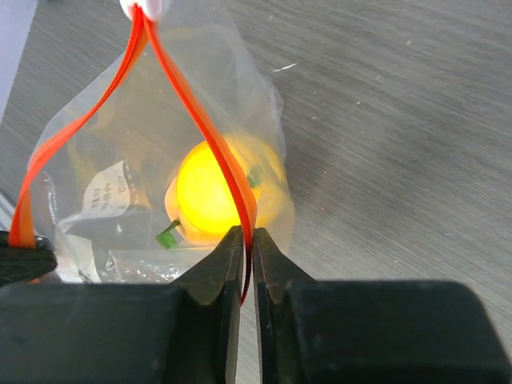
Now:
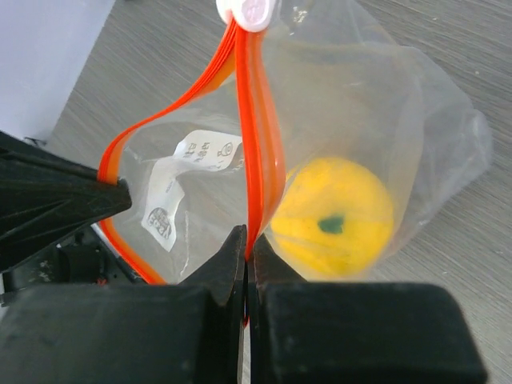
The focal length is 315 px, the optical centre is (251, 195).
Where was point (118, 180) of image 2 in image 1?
moved
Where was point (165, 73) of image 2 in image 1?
[96, 75]
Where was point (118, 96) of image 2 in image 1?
[53, 105]
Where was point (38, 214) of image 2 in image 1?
moved
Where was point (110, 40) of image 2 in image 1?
[38, 45]
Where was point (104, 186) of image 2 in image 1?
moved
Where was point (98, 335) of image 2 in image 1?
on the gripper
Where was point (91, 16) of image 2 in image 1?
[16, 20]
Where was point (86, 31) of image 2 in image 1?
[13, 38]
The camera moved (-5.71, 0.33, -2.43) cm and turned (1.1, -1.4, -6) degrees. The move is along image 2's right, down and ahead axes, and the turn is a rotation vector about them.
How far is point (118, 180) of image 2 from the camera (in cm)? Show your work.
Same point in image 1: it moved, so can't triangulate
Estimated depth: about 19.1 cm
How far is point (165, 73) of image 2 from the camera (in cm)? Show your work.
Same point in image 1: (96, 75)
Lens distortion: small
With the camera's turn undone = (96, 75) rotated by (-1.1, 1.4, 6) degrees = (119, 68)
Parallax in x = 119 - 165 = -46 px
Pixels from centre = 119 - 251 = -132 px
Depth = (focal length * move right - pixels from centre * move ahead) / parallax = (315 * (-5.71) - (-132) * (-2.43)) / (-46) = (-1798.65 - 320.76) / (-46) = -2119.41 / (-46) = 46.1 cm
